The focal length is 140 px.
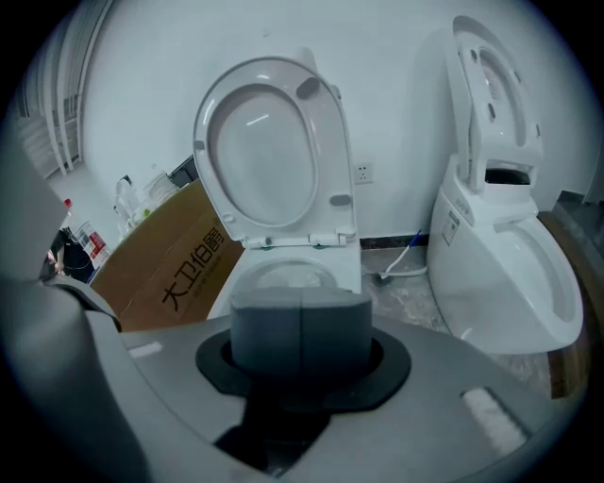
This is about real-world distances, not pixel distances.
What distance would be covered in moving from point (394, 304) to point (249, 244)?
0.625m

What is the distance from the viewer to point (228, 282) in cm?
36.5

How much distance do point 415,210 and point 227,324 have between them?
0.762 m

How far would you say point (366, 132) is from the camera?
401mm

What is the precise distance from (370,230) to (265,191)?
57.9cm

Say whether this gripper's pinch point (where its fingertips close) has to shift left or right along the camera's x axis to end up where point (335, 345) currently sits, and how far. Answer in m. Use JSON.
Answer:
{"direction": "right", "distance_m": 0.020}

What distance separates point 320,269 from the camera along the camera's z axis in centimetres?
35.6

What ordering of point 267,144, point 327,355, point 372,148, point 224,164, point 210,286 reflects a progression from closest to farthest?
point 327,355, point 267,144, point 224,164, point 372,148, point 210,286

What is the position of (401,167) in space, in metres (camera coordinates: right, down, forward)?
(0.372, -0.277, 0.451)

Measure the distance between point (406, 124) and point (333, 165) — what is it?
41.5 centimetres

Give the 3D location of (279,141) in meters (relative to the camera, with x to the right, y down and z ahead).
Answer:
(-0.046, -0.181, 0.229)

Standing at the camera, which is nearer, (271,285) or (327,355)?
(327,355)

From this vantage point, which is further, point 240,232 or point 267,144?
point 240,232

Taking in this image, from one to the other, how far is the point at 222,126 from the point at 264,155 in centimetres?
11.8

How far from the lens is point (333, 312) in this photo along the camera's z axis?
52 mm

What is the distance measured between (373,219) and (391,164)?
265 mm

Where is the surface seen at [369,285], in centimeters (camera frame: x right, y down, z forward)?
(31.0, 22.2, 63.1)

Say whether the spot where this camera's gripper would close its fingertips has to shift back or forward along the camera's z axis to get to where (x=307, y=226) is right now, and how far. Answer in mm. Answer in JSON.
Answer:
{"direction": "forward", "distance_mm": 220}

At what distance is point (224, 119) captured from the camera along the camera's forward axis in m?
0.215

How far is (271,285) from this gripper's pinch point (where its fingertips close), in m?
0.359

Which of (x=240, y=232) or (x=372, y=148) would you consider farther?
(x=372, y=148)

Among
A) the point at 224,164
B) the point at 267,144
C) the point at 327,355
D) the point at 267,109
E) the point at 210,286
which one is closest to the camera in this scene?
the point at 327,355

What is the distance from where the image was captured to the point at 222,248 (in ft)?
1.815

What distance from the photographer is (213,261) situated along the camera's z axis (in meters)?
0.507

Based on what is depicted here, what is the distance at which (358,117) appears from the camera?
1.225 ft

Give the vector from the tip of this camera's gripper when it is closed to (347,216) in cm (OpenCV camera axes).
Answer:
(9.3, -9.9, 17.0)

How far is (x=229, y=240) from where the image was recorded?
1.944 ft
